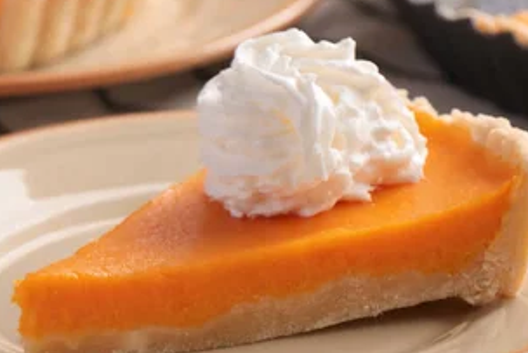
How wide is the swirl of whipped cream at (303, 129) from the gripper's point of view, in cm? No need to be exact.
5 centimetres
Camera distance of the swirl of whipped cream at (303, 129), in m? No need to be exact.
0.55 metres
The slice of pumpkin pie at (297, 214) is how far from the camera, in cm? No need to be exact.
55 centimetres
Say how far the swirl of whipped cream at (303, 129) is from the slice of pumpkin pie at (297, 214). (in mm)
19 millimetres
